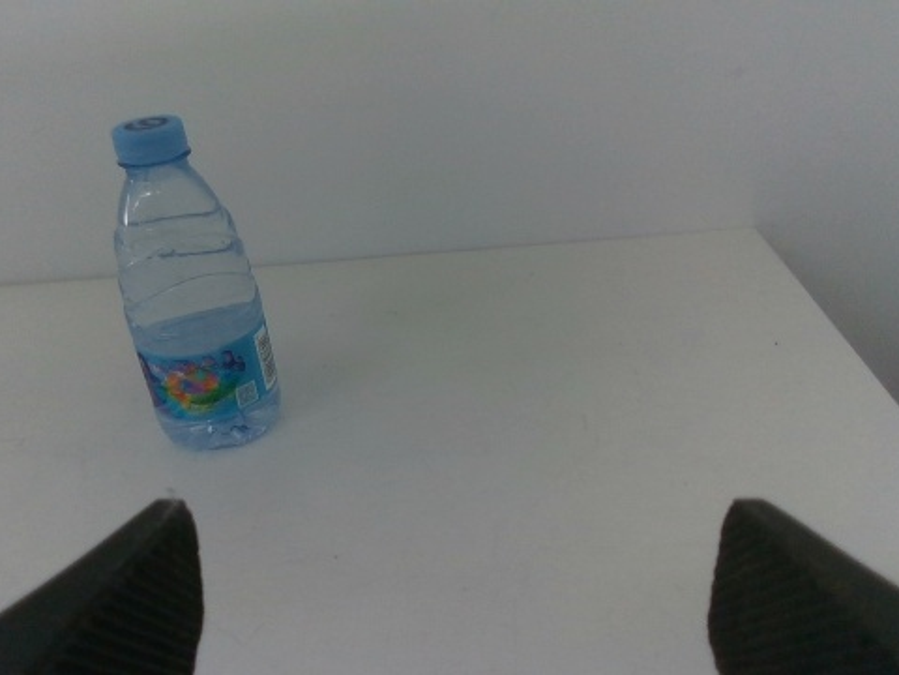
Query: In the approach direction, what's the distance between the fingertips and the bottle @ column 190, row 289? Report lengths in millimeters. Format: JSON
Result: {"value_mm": 290}
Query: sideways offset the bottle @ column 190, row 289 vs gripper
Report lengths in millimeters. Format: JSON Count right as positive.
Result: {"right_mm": -115}
